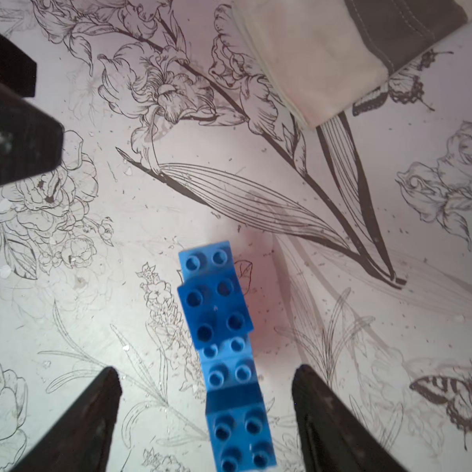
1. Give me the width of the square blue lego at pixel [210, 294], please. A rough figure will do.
3 cm
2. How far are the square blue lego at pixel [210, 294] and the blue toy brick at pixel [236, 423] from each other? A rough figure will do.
6 cm
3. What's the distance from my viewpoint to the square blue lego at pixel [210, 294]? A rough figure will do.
13 cm
